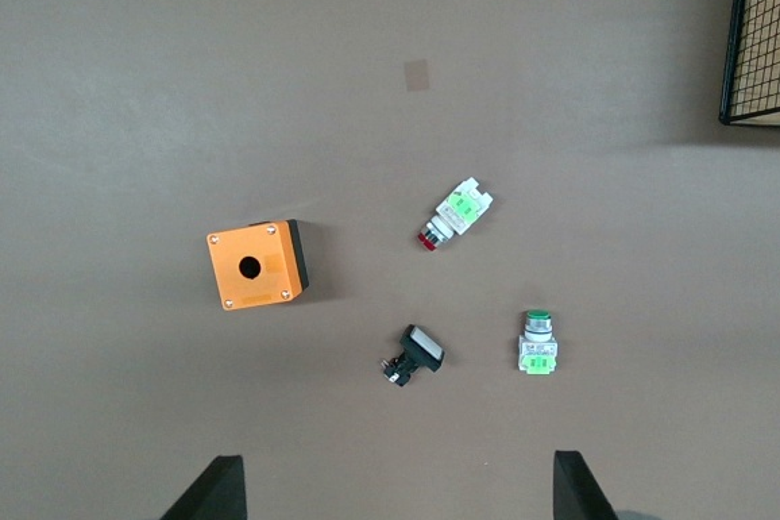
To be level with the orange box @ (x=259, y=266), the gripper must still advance 13.8 inches.
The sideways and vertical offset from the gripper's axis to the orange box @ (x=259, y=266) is 6.4 inches left and 1.2 inches up.
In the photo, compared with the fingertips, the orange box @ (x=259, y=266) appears higher.
